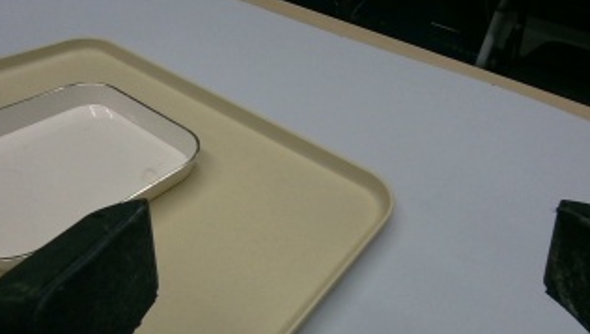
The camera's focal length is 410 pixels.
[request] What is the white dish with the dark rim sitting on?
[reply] It's sitting on the beige tray.
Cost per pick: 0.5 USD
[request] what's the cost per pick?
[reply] 0.5 USD
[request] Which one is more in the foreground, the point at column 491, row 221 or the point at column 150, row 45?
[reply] The point at column 491, row 221, I think.
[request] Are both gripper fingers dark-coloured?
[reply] Yes, both gripper fingers are dark.
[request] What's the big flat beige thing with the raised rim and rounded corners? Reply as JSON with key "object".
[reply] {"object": "tray"}
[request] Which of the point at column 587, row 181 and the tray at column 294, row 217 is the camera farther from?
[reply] The farther one is the point at column 587, row 181.
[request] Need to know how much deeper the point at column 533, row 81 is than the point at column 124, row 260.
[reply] Estimated 927mm.
